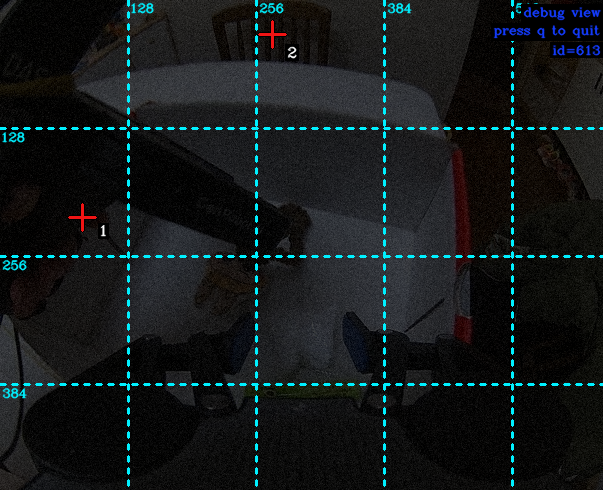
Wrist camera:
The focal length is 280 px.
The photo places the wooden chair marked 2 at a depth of 32.9 inches.
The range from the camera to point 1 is 3.5 inches.
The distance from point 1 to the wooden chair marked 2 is 43.6 inches.
